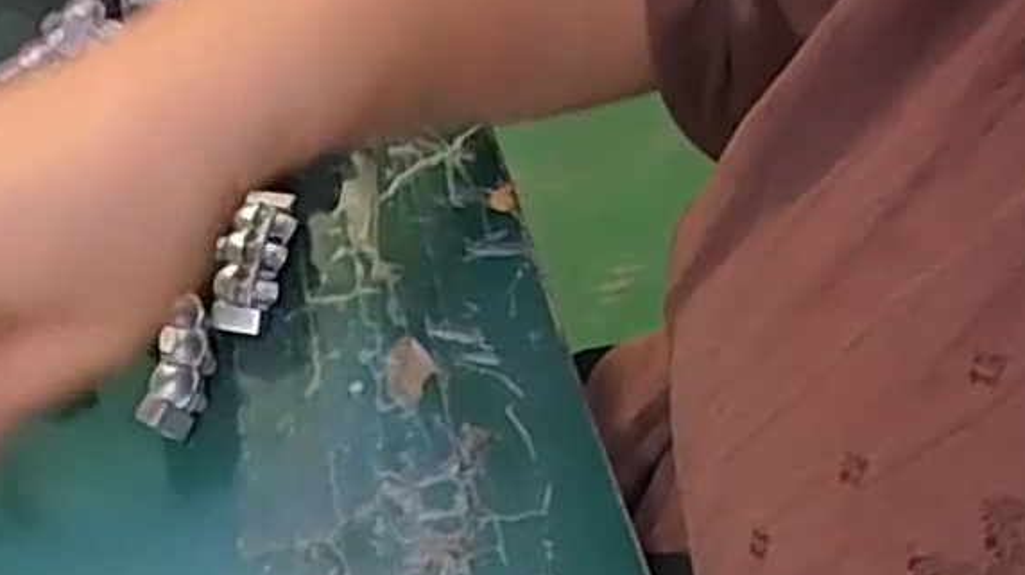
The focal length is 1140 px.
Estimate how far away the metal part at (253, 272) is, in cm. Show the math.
Opposite edges: (270, 190), (230, 335)
Actual size ≈ 4.5 cm
Size in the image = √((270 - 230)² + (335 - 190)²) = 150 px
Depth = focal length × actual size / size in the image = 1140 × 4.5 / 150 = 34.2 cm
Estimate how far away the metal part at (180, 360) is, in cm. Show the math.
Opposite edges: (202, 300), (161, 437)
Actual size ≈ 4.1 cm
Size in the image = √((202 - 161)² + (437 - 300)²) = 143 px
Depth = focal length × actual size / size in the image = 1140 × 4.1 / 143 = 32.7 cm
